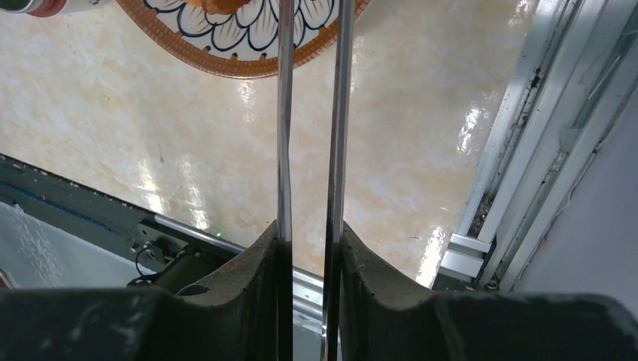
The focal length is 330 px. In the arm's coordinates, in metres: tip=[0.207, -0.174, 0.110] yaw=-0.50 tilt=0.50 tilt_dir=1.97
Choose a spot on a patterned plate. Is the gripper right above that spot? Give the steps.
Patterned plate: pixel (224, 43)
Going straight down, the gripper lands at: (369, 142)
Gap right in the picture ~ -0.092 m
Gap up in the picture ~ 0.062 m
Picture right, in the arm's axes = (cos(yaw), sin(yaw)) = (cos(-0.50), sin(-0.50)) = (0.878, -0.479)
Picture up, in the arm's axes = (-sin(yaw), cos(yaw)) = (0.479, 0.878)
Move = gap right * picture right + gap up * picture up = -0.092 * (0.878, -0.479) + 0.062 * (0.479, 0.878) = (-0.051, 0.099) m
Goal = tip + move = (0.207, -0.174) + (-0.051, 0.099) = (0.156, -0.075) m
Length of the move = sqrt((-0.051)**2 + 0.099**2) = 0.111 m
Lined up (within 0.02 m)? 0.111 >= 0.02, so no
